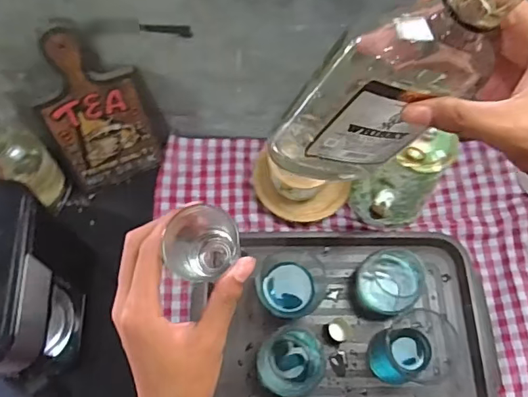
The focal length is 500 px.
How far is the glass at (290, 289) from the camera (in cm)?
70.9
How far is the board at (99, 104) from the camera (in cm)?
70.4
